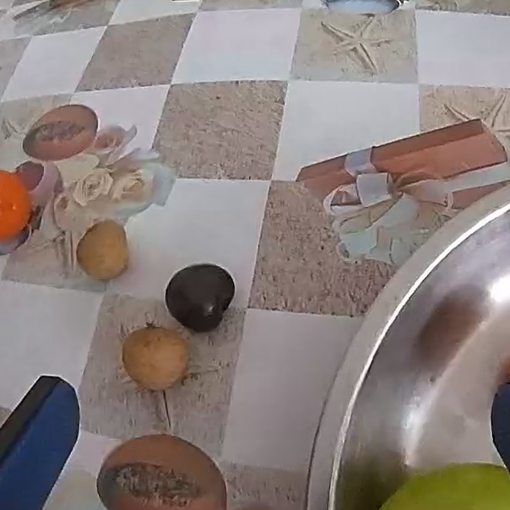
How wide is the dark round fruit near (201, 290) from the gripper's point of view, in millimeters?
About 25 millimeters across.
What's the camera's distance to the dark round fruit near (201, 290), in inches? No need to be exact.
Depth: 8 inches.
